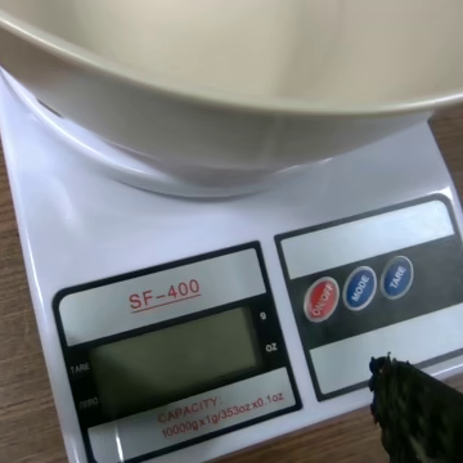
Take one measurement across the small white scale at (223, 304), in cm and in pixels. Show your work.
True span ~ 15.0 cm
Edges: (27, 273), (453, 188)
Span in pixels = sqrt((453 - 27)**2 + (273 - 188)**2) = 434 px
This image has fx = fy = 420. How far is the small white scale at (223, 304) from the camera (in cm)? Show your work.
Distance = focal length * true span / span in pixels = 420 * 15.0 / 434 = 14.5 cm
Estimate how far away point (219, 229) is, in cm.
13.6
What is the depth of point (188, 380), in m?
0.129
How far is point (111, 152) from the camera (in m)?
0.123
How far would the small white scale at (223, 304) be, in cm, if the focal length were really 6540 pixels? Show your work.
Distance = focal length * true span / span in pixels = 6540 * 15.0 / 434 = 226.0 cm
